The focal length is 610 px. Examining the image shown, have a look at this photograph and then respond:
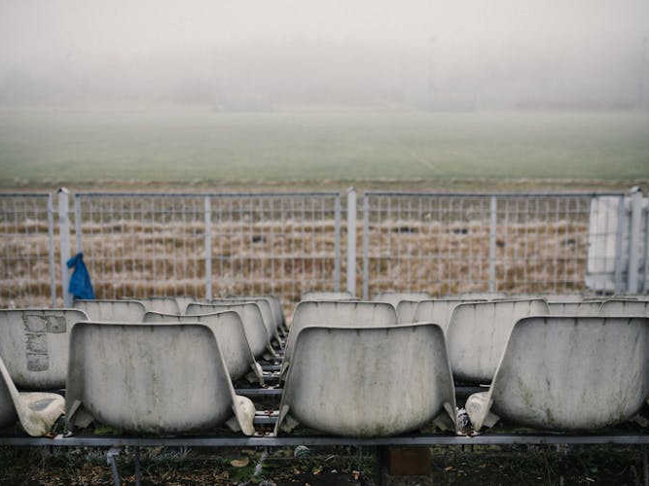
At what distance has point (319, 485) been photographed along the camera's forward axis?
279 centimetres

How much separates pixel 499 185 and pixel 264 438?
1364 cm

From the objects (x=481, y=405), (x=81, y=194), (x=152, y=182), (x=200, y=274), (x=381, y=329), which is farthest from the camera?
(x=152, y=182)

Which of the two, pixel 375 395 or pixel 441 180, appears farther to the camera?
pixel 441 180

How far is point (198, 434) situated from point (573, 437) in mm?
1242

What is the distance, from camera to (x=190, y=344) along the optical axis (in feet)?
6.13

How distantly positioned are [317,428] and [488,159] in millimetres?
13799

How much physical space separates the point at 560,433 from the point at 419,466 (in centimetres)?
48

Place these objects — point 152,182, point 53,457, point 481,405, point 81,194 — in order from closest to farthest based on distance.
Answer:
1. point 481,405
2. point 53,457
3. point 81,194
4. point 152,182

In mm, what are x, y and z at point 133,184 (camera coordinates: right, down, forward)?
(-4434, -1368, 14113)

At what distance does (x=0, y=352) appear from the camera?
97.0 inches

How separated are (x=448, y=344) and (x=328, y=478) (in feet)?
3.00

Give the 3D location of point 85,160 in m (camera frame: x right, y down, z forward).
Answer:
(-5.49, -1.88, 13.90)

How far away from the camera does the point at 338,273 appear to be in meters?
6.34

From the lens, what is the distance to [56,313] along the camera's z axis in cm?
251

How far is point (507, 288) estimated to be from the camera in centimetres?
964

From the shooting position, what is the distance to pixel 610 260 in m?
6.68

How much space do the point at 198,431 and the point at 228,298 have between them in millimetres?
2563

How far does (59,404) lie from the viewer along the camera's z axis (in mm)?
2322

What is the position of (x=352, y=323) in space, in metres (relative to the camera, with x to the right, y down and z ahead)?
(0.12, 0.34, 2.60)

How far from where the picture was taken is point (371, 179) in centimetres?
1480

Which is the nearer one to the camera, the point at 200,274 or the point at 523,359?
the point at 523,359

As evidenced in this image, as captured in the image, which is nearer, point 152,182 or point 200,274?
point 200,274
